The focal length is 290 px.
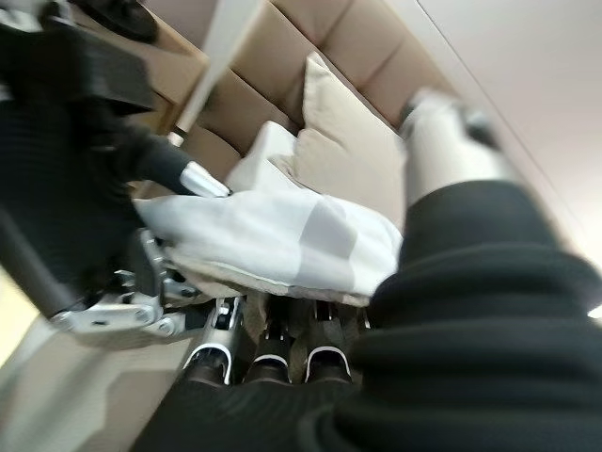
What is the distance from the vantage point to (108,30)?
2.219ft

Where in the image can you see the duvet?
[283, 236]

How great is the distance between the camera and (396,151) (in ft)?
3.16

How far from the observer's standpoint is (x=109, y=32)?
26.66 inches

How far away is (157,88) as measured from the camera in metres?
0.69

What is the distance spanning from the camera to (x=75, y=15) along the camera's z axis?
2.072ft

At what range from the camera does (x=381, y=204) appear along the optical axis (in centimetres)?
91.2
